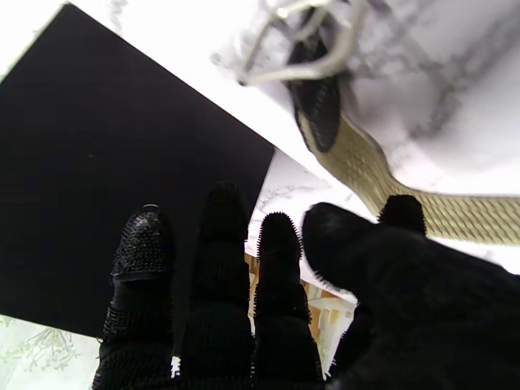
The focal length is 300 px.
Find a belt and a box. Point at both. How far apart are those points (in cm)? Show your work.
Belt: pixel (478, 216), depth ≈ 18.5 cm
Box: pixel (72, 162), depth ≈ 14.0 cm
Difference across the image ≈ 22.6 cm
Depth difference = 18.5 − 14.0 = 4.5 cm
Total distance = √(difference across the image² + depth difference²) = √(22.6² + 4.5²) = 23.0 cm
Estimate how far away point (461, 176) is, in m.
0.18
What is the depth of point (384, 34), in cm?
11.7
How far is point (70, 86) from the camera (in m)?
0.14
